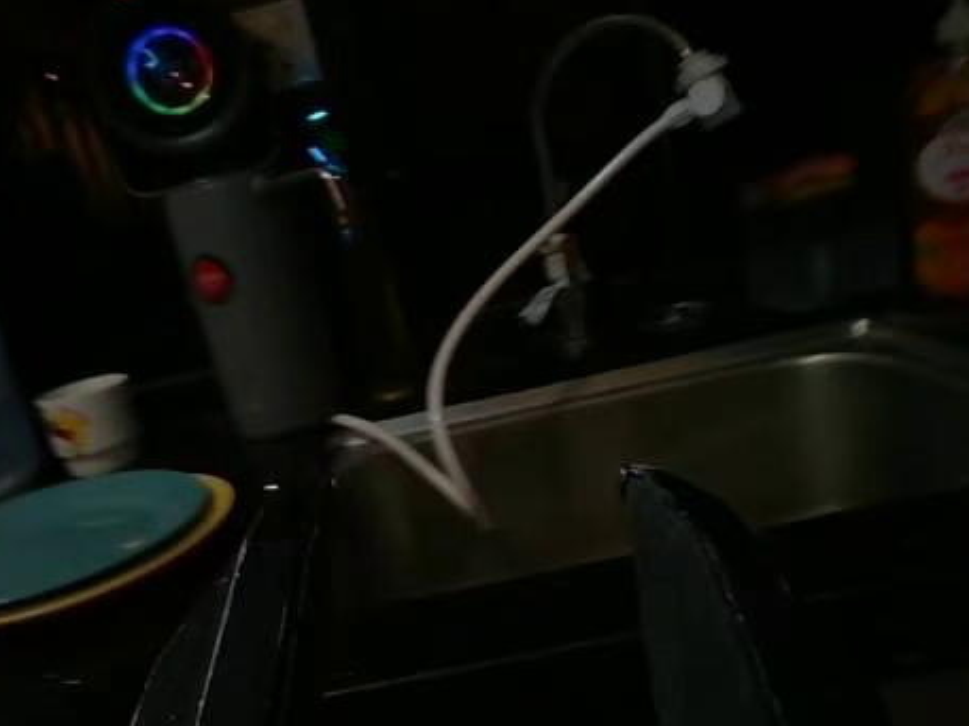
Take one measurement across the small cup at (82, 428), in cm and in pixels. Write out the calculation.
Physical size ≈ 7.9 cm
Endpoints: (48, 436), (135, 417)
Apparent size = √((135 − 48)² + (436 − 417)²) = 89 px
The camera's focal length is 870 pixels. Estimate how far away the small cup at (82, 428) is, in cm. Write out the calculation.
Depth = focal length × physical size / apparent size = 870 × 7.9 / 89 = 77.2 cm
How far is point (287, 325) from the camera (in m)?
0.783
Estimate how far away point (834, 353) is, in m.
0.770
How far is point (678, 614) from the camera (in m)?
0.090
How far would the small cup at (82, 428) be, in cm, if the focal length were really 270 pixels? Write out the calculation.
Depth = focal length × physical size / apparent size = 270 × 7.9 / 89 = 24.0 cm
